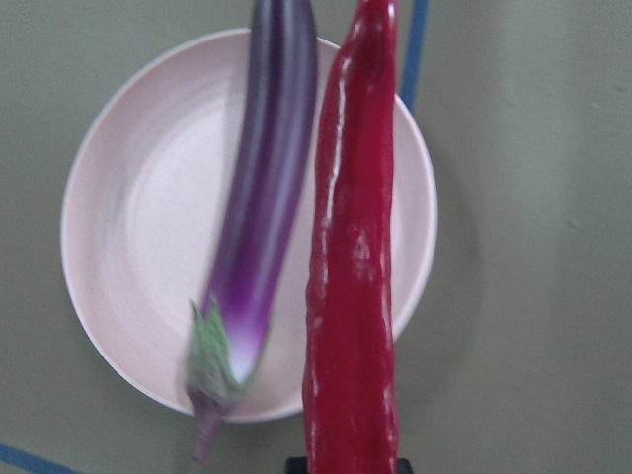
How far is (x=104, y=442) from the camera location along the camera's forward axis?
284 millimetres

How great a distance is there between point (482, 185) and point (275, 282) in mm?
133

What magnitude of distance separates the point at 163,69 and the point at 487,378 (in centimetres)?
27.1

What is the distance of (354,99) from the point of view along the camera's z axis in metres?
0.157

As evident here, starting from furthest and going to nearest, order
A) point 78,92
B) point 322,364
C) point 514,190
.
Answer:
point 78,92 → point 514,190 → point 322,364

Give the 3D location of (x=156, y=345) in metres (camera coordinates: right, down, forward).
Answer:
(-0.094, 0.062, 0.270)

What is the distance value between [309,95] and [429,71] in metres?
0.082

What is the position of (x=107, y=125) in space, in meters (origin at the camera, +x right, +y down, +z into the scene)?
(-0.135, -0.073, 0.296)

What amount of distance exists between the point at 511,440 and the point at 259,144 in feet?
0.678

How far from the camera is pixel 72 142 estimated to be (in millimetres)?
338

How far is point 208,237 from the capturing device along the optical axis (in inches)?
11.37

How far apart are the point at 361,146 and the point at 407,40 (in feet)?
0.594

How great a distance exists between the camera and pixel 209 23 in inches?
13.18

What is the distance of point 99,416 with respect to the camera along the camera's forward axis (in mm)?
288

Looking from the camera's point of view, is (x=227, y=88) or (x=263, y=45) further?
(x=227, y=88)

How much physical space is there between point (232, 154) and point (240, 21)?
0.348ft

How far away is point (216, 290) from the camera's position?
9.82 inches

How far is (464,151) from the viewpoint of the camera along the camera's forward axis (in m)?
0.274

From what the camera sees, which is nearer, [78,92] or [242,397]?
[242,397]

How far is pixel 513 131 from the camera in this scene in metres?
0.272

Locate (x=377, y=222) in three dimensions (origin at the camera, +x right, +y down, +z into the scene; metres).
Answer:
(0.020, -0.006, 0.149)

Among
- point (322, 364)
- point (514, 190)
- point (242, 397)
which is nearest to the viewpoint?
point (322, 364)

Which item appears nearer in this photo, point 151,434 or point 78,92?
point 151,434
